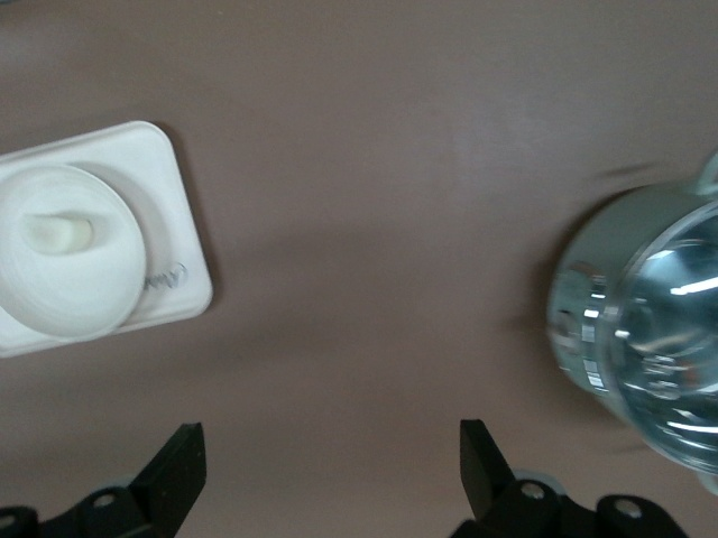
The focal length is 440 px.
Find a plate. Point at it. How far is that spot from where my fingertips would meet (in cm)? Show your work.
Where the fingertips would meet: at (333, 428), depth ≈ 16.4 cm
Plate: at (73, 296), depth ≈ 50.4 cm
Ahead = object depth − fingertip depth = 50.4 − 16.4 = 34.0 cm
Right of the fingertips ≈ -32.7 cm
Down from the fingertips ≈ -3.0 cm
Total distance = √(ahead² + right² + down²) = √(34.0² + (-32.7)² + (-3.0)²) = 47.3 cm
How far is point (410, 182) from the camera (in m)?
0.46
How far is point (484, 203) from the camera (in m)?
0.46
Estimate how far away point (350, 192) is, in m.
0.47
